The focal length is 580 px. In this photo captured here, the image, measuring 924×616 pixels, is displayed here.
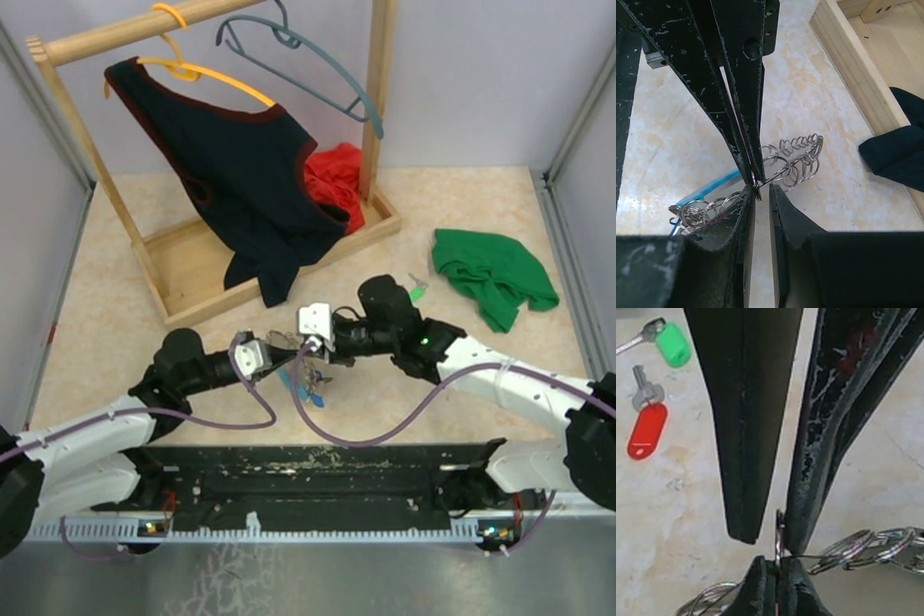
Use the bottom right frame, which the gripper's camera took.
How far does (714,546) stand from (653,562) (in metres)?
0.04

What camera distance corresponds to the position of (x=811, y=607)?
108mm

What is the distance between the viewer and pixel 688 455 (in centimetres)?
38.6

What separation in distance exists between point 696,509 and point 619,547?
0.05 metres

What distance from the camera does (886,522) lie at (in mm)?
314

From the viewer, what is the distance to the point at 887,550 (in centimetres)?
15.7

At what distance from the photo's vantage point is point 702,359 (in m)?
0.12

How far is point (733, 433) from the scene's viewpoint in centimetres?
12.6

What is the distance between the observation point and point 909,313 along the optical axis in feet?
0.40

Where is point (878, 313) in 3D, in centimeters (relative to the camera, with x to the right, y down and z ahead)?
(1.9, -2.6, 10.2)

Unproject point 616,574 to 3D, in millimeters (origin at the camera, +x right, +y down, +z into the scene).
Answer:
(-92, 68, 345)

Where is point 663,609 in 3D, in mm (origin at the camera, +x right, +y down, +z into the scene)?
(-60, 83, 321)

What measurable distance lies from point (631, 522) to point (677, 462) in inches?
2.00

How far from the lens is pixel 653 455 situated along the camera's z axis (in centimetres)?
39.6

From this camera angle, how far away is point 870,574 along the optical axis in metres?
0.16
